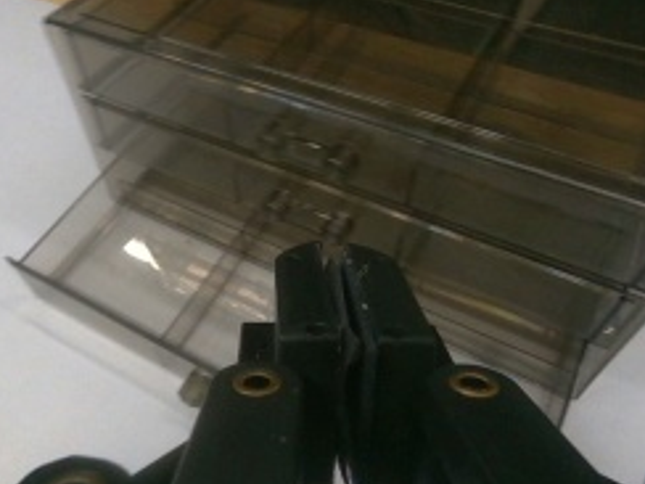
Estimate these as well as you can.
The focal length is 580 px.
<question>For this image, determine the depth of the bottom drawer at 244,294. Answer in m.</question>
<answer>From the viewpoint of this photo, the bottom drawer at 244,294 is 0.261 metres away.</answer>
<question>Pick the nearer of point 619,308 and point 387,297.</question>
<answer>Measured from the camera, the closer of point 619,308 and point 387,297 is point 387,297.</answer>
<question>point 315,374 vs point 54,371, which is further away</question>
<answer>Ranking point 315,374 and point 54,371 by depth, the farther comes out as point 54,371.</answer>
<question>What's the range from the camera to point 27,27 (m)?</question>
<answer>The range from the camera to point 27,27 is 0.399 metres.</answer>
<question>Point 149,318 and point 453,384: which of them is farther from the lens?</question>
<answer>Of point 149,318 and point 453,384, the more distant from the viewpoint is point 149,318.</answer>
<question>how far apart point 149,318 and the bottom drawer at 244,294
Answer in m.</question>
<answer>Measured in 3D, the distance from point 149,318 to the bottom drawer at 244,294 is 0.044 metres.</answer>
